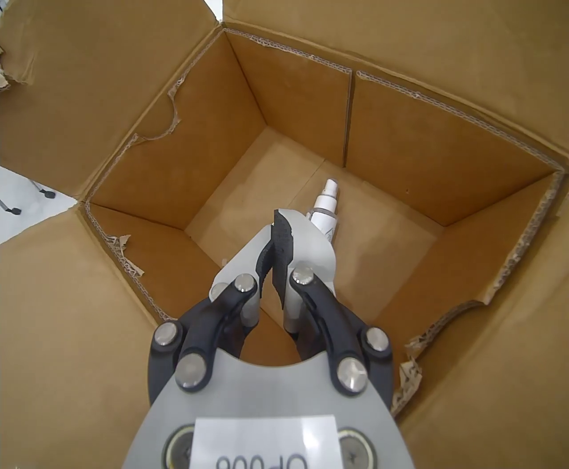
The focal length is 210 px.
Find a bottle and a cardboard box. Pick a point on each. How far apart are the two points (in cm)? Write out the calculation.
Bottle: pixel (322, 217), depth ≈ 25.1 cm
Cardboard box: pixel (180, 126), depth ≈ 22.8 cm
Difference in the image plane ≈ 18.7 cm
Depth difference = 25.1 - 22.8 = 2.3 cm
Total distance = sqrt(difference in the image plane^2 + depth difference^2) = sqrt(18.7^2 + 2.3^2) = 18.8 cm
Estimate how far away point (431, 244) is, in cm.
24.3
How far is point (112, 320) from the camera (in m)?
0.145
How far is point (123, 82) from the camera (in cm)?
17.3
